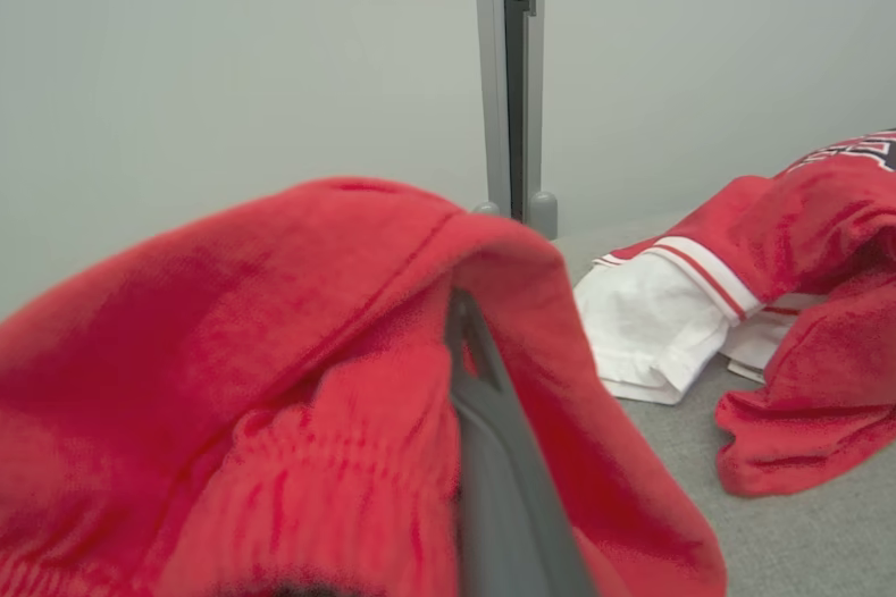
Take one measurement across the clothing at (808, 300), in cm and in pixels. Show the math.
True span ≈ 15.5 cm
Edge pixels: (737, 179), (891, 441)
Span in pixels = √((891 - 737)² + (441 - 179)²) = 304 px
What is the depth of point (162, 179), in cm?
65.4
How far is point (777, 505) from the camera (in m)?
0.241
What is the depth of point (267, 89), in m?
0.616
